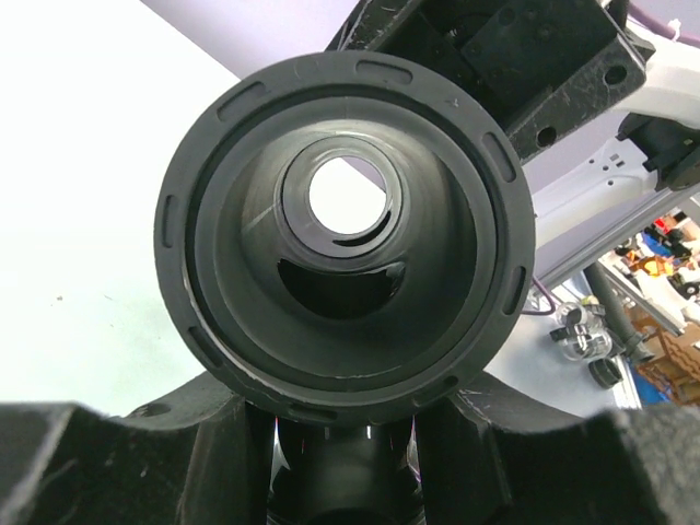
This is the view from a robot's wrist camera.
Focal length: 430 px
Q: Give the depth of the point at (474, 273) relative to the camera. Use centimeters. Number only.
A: 7.8
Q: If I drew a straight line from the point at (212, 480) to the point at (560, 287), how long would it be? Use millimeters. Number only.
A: 1069
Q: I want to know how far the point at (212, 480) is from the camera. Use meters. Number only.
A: 0.067
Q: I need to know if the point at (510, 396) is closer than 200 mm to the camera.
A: Yes
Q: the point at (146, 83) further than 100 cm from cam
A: No
